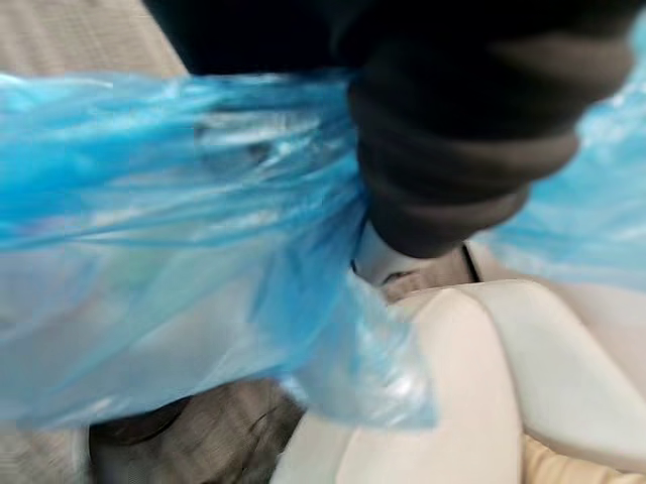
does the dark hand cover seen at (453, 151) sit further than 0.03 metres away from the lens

Yes.

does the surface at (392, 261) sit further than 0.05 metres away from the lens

Yes.

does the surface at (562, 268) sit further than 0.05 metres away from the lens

Yes.

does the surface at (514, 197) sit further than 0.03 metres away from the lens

Yes.

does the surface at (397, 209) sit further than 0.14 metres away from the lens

No.

